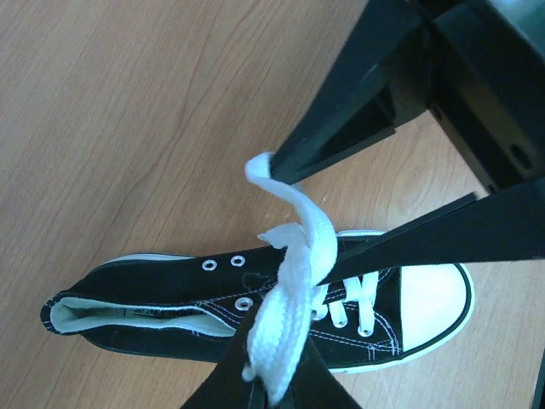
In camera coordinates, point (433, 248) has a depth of 93 millimeters.
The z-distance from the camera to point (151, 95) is 261 millimeters.
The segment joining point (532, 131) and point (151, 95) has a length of 250 millimeters.
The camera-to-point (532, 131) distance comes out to 78 millimeters.
